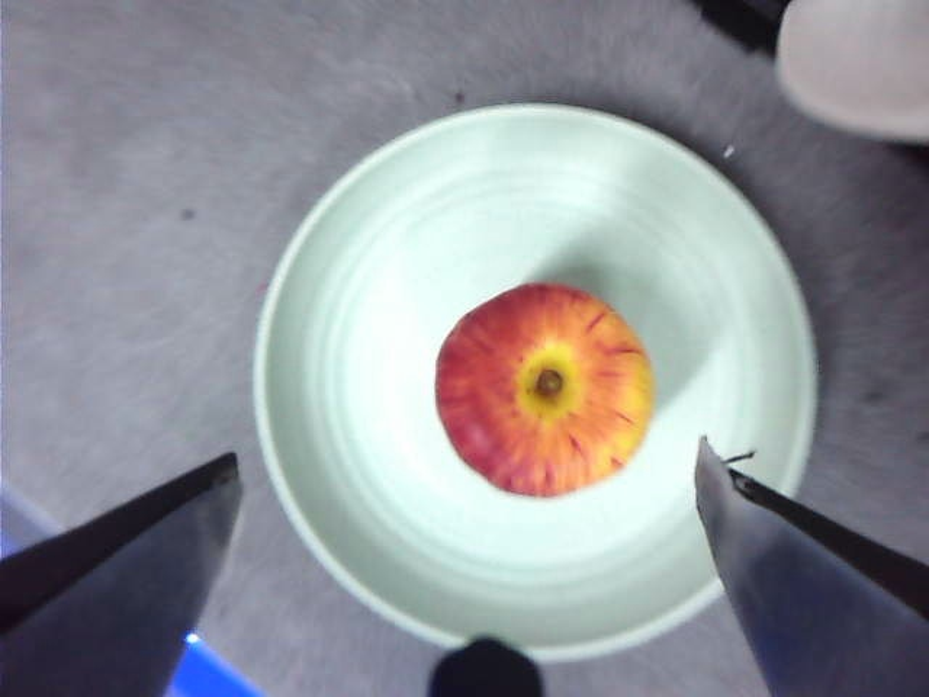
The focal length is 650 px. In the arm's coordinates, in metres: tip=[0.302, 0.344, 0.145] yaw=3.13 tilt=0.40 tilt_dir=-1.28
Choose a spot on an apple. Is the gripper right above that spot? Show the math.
Apple: pixel (546, 388)
Where the gripper would land: (499, 436)
Error right in the picture ≈ 0.014 m
Error up in the picture ≈ 0.014 m
Picture right, in the arm's axes = (cos(yaw), sin(yaw)) = (cos(3.13), sin(3.13)) = (-1.000, 0.012)
Picture up, in the arm's axes = (-sin(yaw), cos(yaw)) = (-0.012, -1.000)
Move = error right * picture right + error up * picture up = 0.014 * (-1.000, 0.012) + 0.014 * (-0.012, -1.000) = (-0.014, -0.014) m
New position = tip + move = (0.302, 0.344) + (-0.014, -0.014) = (0.288, 0.330) m
Distance to move = sqrt((-0.014)^2 + (-0.014)^2) = 0.01980 m
Lined up (within 0.02 m)? 0.01980 < 0.02, so yes
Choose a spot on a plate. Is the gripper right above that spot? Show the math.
Plate: pixel (376, 276)
Where the gripper would land: (499, 436)
Error right in the picture ≈ -0.054 m
Error up in the picture ≈ 0.054 m
Picture right, in the arm's axes = (cos(yaw), sin(yaw)) = (cos(3.13), sin(3.13)) = (-1.000, 0.012)
Picture up, in the arm's axes = (-sin(yaw), cos(yaw)) = (-0.012, -1.000)
Move = error right * picture right + error up * picture up = -0.054 * (-1.000, 0.012) + 0.054 * (-0.012, -1.000) = (0.053, -0.055) m
New position = tip + move = (0.302, 0.344) + (0.053, -0.055) = (0.355, 0.289) m
Distance to move = sqrt(0.053^2 + (-0.055)^2) = 0.076 m
Lined up (within 0.02 m)? 0.076 >= 0.02, so no
